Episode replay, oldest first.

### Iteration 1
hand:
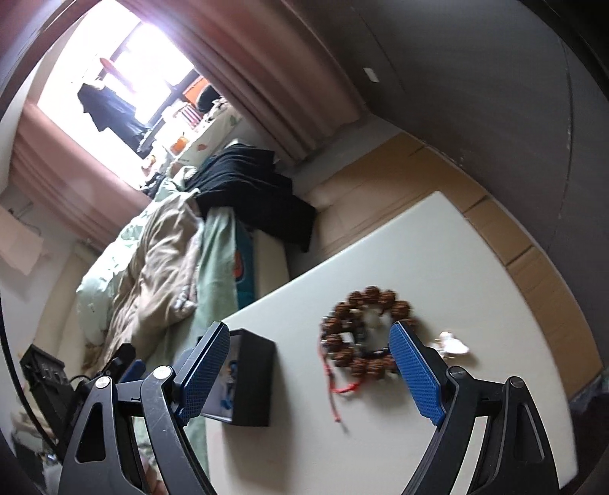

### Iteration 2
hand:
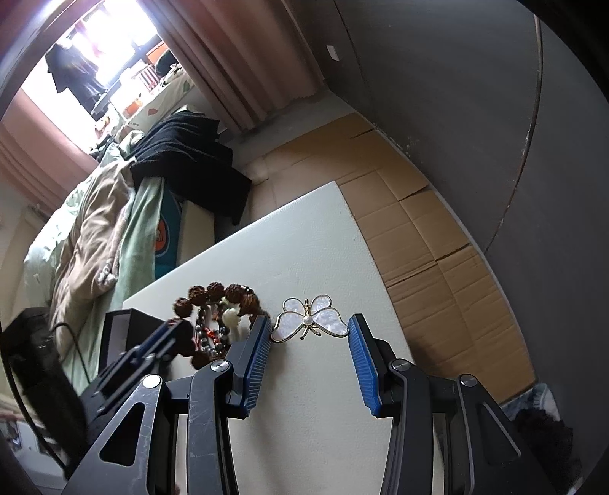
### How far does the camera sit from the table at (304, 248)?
230 mm

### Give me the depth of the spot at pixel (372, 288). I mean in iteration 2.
185 mm

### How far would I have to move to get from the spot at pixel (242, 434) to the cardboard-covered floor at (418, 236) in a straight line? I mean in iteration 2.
659 mm

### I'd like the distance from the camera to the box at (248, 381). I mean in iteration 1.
232 mm

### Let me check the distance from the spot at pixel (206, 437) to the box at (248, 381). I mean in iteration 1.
171 mm

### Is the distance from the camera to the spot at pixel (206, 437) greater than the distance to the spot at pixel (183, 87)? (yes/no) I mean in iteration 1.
No

